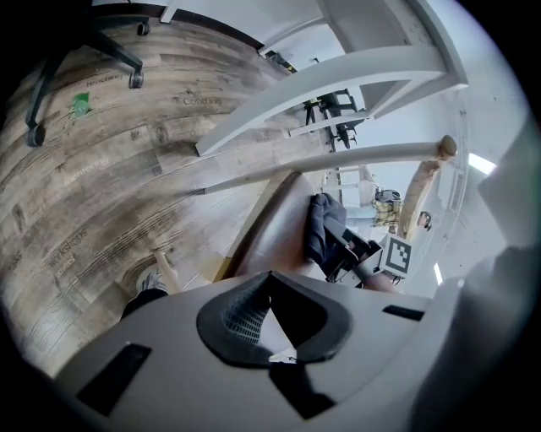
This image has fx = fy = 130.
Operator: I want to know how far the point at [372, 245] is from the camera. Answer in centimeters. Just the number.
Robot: 18
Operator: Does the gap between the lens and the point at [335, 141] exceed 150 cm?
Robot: Yes
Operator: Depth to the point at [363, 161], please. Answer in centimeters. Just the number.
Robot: 16
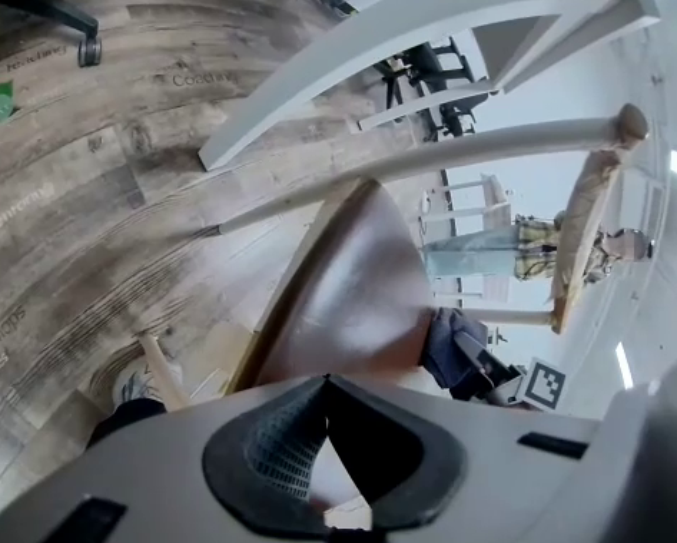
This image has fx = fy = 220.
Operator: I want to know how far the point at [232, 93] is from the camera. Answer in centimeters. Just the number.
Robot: 48
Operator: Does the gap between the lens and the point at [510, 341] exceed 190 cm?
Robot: Yes
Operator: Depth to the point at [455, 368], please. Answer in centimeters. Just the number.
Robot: 31
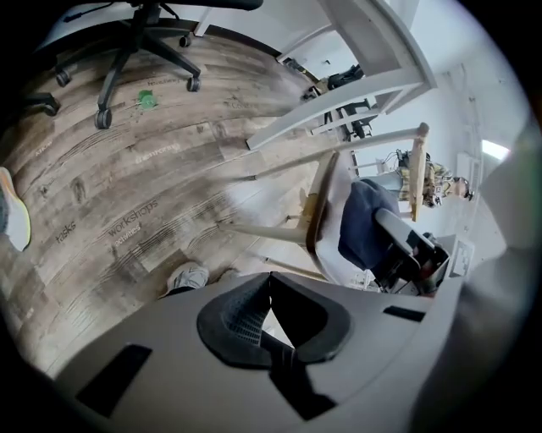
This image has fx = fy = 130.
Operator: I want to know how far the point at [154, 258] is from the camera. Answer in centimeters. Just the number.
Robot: 33
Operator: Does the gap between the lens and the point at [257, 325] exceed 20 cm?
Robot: No
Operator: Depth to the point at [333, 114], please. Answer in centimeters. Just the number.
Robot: 201
